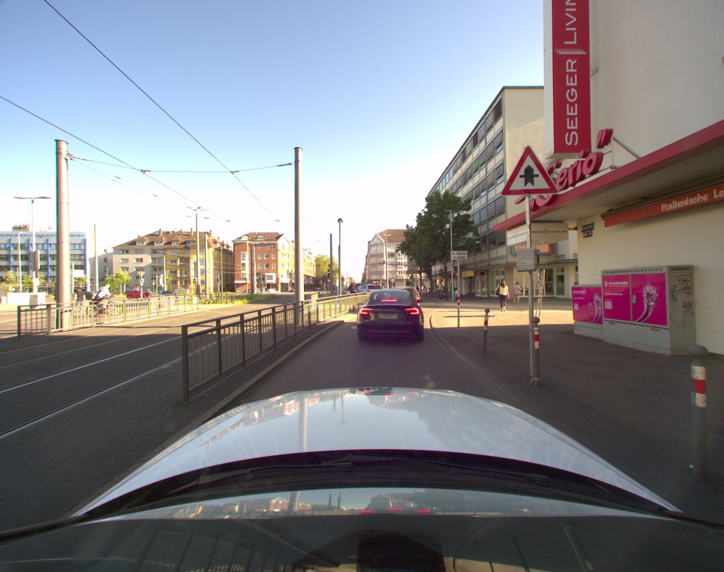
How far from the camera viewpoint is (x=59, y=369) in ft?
16.1

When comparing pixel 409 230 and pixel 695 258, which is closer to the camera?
pixel 695 258

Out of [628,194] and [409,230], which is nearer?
[628,194]

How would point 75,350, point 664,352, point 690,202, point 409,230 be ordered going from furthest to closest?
point 409,230 > point 75,350 > point 664,352 > point 690,202

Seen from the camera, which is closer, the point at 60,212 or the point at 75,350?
the point at 75,350

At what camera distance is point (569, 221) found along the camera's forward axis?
27.1 feet

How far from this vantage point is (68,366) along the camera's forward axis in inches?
197

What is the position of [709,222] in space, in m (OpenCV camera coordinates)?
(6.24, -1.11, 4.94)

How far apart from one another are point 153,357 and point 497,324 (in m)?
10.2

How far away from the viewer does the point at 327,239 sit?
26.4 meters

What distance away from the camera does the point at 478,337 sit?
7.54m

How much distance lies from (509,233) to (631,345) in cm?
448

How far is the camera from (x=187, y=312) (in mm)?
15613

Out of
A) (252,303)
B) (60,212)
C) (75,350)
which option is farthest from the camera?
(252,303)

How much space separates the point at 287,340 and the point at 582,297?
7991mm

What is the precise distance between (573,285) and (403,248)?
101 feet

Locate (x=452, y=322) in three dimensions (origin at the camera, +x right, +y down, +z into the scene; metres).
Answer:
(3.40, 1.48, 10.74)

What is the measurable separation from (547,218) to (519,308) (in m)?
11.1

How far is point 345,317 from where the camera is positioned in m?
11.9

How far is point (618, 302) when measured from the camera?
20.3ft

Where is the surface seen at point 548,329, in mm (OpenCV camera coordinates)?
(5631, 1395, 8392)

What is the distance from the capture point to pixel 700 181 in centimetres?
490

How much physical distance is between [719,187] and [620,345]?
11.0 feet
